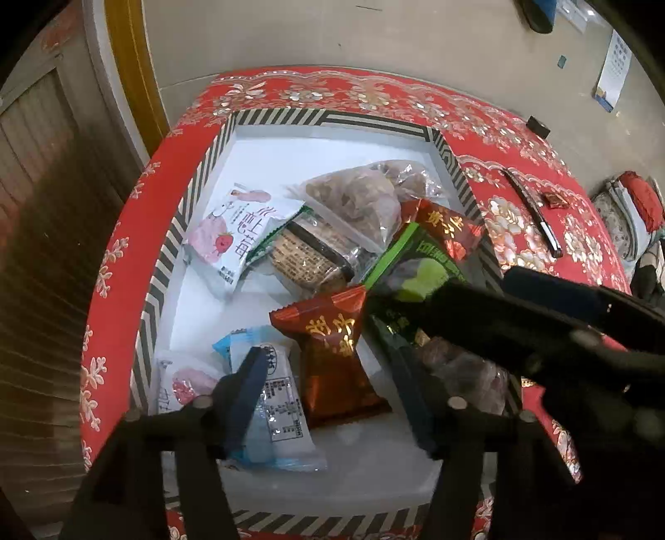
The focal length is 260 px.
> From the camera's point of view, which is nearer: pixel 436,395 or pixel 179,376? Return JSON.
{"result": "pixel 436,395"}
> From the camera's point of view, which is nearer: pixel 153,239 or pixel 440,333? Return JSON.
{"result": "pixel 440,333"}
> From the camera's point of view, which is nearer: pixel 358,168 or pixel 131,395? Return JSON.
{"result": "pixel 131,395"}
> So how far away from us is pixel 534,180 in this picture in centimetres? Return JSON.
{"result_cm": 28.8}
